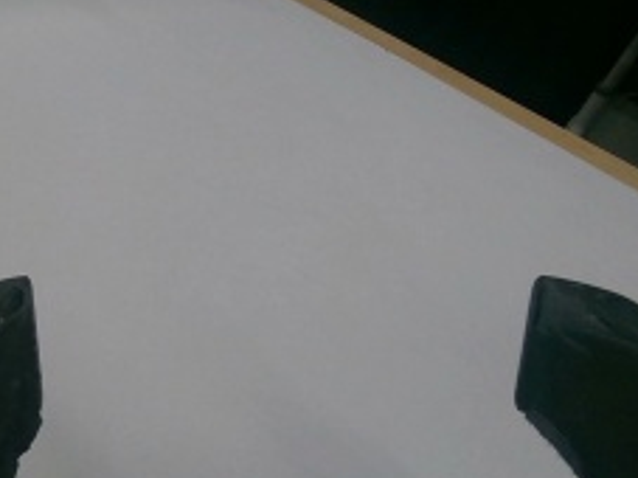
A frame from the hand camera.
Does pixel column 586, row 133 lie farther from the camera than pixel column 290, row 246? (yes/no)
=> yes
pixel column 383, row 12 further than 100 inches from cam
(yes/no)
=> no
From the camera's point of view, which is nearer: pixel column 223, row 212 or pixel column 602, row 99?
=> pixel column 223, row 212
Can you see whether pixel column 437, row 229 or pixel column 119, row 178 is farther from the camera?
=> pixel column 437, row 229
